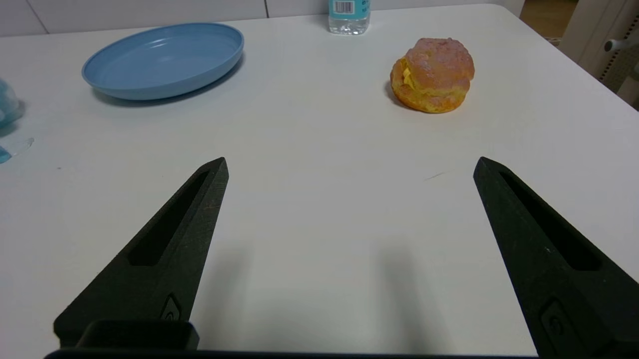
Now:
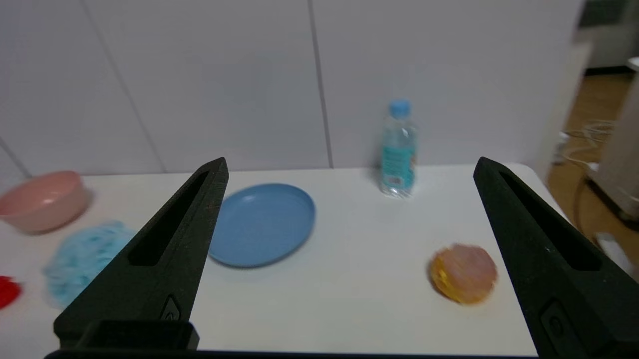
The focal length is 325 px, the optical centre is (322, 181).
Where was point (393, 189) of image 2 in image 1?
[344, 27]
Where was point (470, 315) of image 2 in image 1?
[441, 122]
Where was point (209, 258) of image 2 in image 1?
[100, 101]
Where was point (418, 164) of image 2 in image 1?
[373, 8]
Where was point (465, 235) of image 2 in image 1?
hidden
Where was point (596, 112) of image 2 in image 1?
[546, 30]
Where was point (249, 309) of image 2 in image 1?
[150, 141]
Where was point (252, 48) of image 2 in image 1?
out of view
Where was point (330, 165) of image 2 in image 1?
[267, 15]
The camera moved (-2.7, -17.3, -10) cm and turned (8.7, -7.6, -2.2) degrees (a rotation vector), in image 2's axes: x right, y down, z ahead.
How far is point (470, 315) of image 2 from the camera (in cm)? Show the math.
Match in image 1: (441, 122)
Lens distortion: small
With the camera's turn undone = (441, 122) rotated by (-8.7, 7.6, 2.2) degrees = (492, 176)
Parallax in y = 176 - 315 = -139 px
Pixels from centre = 176 - 181 = -5 px
Depth = (focal length · move down - pixels from centre · move ahead) / parallax = (325 · (-17.3) - (-5) · (-10)) / (-139) = (-5622.5 - 50) / (-139) = -5672.5 / (-139) = 40.8 cm
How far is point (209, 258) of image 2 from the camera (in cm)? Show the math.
Match in image 1: (100, 101)
Lens distortion: small
With the camera's turn undone = (100, 101) rotated by (-8.7, 7.6, 2.2) degrees = (165, 149)
Parallax in y = 149 - 258 = -109 px
Pixels from centre = 149 - 181 = -32 px
Depth = (focal length · move down - pixels from centre · move ahead) / parallax = (325 · (-17.3) - (-32) · (-10)) / (-109) = (-5622.5 - 320) / (-109) = -5942.5 / (-109) = 54.5 cm
